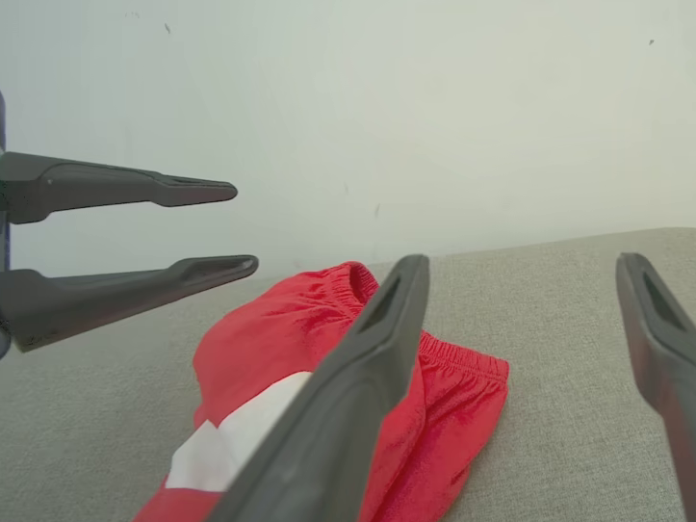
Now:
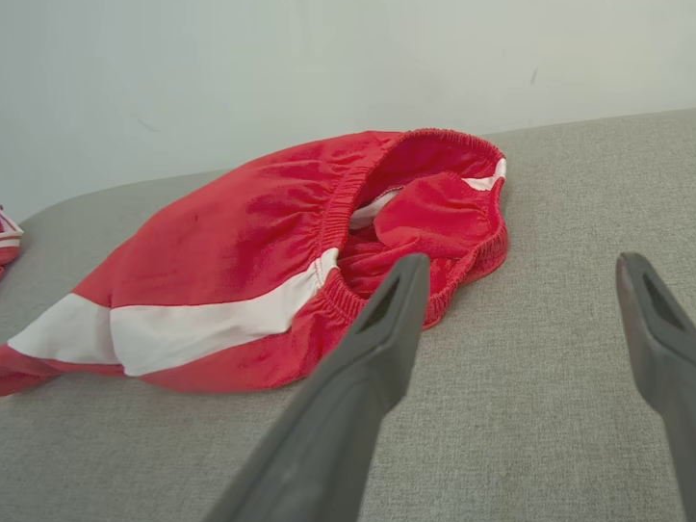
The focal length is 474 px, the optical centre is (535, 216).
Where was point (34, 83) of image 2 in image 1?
out of view
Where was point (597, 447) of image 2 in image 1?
out of view
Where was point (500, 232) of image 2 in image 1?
hidden
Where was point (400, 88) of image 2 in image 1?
[234, 220]
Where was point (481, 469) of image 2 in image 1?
out of view
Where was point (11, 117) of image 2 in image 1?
out of view
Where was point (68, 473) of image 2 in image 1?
out of view
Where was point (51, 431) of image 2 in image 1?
out of view
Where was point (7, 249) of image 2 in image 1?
out of view
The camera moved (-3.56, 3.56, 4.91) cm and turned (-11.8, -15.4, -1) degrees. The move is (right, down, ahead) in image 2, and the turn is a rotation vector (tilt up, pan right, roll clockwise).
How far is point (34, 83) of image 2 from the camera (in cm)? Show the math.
In image 1: out of view, so can't triangulate
Estimated depth ~ 62.4 cm
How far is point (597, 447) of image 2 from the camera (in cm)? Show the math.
In image 1: out of view, so can't triangulate
Estimated depth ~ 20.3 cm
